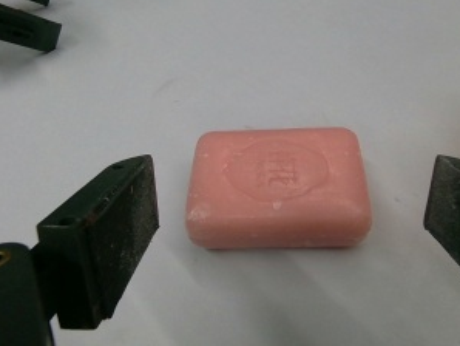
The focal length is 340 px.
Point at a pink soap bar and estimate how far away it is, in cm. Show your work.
Location: (278, 195)
Opposite edges: (190, 189), (366, 186)
Size in pixels = sqrt((366 - 190)^2 + (189 - 186)^2) = 176 px
Real size ≈ 7.3 cm
Depth = focal length * real size / size in pixels = 340 * 7.3 / 176 = 14.1 cm
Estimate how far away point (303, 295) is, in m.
0.140
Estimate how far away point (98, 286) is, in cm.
6.6
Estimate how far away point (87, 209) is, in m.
0.066
